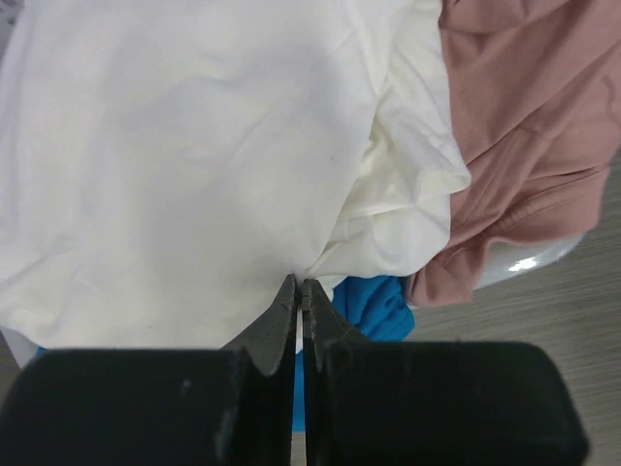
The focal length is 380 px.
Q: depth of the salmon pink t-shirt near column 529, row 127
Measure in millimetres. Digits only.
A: 189
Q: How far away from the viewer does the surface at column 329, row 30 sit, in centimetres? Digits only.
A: 15.7
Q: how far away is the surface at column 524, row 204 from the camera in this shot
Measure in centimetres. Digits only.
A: 20.7
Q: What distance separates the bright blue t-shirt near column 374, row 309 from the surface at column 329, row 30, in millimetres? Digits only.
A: 128
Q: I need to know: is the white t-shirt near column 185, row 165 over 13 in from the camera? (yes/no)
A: No
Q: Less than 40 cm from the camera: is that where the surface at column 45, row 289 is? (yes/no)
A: Yes
